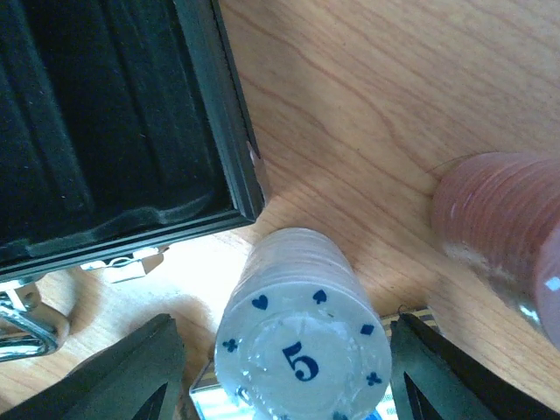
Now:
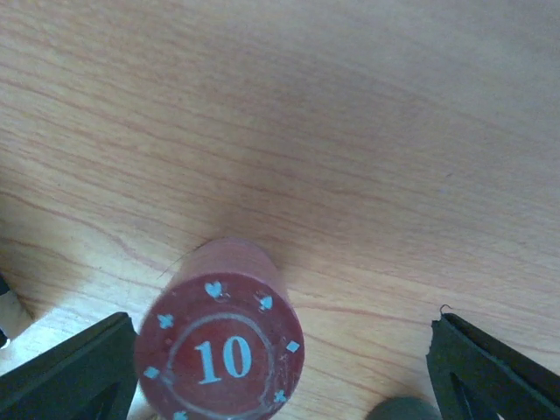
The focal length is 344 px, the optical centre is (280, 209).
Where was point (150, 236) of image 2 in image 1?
[426, 127]
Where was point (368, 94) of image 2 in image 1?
out of view
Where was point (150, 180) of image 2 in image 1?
[448, 59]
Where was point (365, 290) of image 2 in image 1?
out of view
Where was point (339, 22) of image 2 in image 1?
out of view
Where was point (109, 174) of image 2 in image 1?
[404, 42]
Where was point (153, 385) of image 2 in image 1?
on the gripper
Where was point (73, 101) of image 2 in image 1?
out of view
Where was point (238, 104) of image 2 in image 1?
out of view
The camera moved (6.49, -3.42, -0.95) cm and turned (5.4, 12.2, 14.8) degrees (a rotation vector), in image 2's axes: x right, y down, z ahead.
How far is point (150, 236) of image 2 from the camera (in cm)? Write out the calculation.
Same point in image 1: (426, 127)
Lens distortion: small
With the camera's turn undone = (426, 127) rotated by (-5.4, -12.2, -14.8) degrees = (325, 141)
Shift in x = 325 − 150 = 175 px
Pixels from centre = 325 − 280 = 45 px
Depth = (focal length × move right − pixels from centre × move ahead) ÷ shift = (344 × 6.49 − 45 × (-0.95)) ÷ 175 = (2232.56 − (-42.75)) ÷ 175 = 2275.31 ÷ 175 = 13.0 cm
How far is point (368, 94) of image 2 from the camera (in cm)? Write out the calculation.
Same point in image 1: out of view, so can't triangulate
Estimated depth ≈ 13.1 cm
